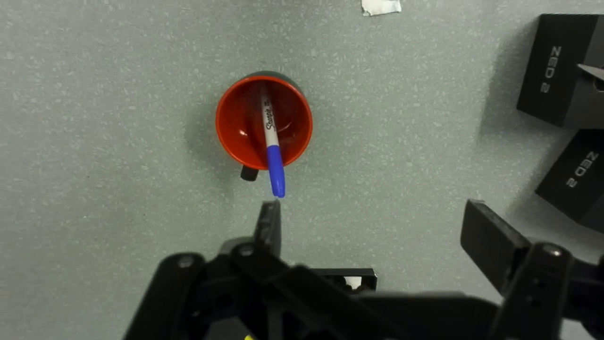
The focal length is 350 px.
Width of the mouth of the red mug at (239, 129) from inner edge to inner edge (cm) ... 8.3
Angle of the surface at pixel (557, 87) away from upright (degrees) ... 1
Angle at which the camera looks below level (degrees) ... 67
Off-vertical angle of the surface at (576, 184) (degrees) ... 0
